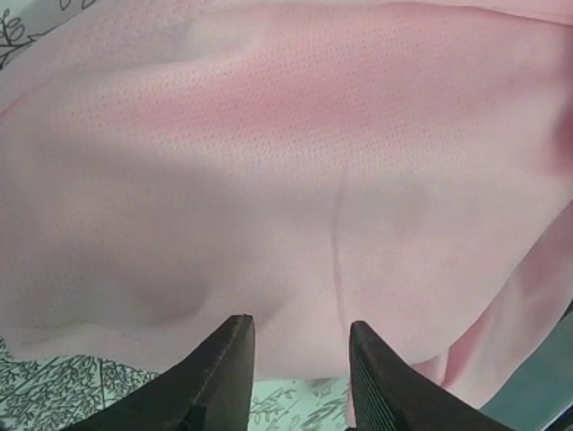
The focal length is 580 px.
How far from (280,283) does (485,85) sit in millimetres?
83

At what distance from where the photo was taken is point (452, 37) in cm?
16.3

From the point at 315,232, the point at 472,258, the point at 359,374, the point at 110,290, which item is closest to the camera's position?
the point at 359,374

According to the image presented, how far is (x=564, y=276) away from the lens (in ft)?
0.828

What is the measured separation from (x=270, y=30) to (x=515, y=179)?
0.094 m

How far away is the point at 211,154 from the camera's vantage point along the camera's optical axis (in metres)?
0.134

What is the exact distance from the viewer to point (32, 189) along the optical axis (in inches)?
4.63

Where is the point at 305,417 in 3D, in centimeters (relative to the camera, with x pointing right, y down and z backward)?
(1.0, 10.2, -28.4)

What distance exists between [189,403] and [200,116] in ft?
0.219

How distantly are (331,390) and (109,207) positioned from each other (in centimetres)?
19.0

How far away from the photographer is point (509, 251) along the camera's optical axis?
0.195 m

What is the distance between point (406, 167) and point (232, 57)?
6.1cm

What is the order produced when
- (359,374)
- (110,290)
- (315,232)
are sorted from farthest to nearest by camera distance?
(315,232) → (110,290) → (359,374)

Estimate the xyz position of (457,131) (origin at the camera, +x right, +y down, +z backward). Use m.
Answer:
(0.050, -0.024, -0.167)

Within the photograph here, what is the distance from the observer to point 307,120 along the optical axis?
5.82 inches

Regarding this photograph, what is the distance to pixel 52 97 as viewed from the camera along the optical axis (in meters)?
0.109

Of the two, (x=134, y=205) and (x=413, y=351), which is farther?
(x=413, y=351)

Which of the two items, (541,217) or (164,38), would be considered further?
(541,217)

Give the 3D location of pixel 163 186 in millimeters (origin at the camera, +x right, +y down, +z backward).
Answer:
(-28, -6, -133)

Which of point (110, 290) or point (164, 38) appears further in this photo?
point (110, 290)

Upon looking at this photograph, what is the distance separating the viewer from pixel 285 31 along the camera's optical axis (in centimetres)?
13.9

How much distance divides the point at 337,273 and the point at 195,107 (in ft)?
0.244

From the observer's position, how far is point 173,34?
0.376 ft
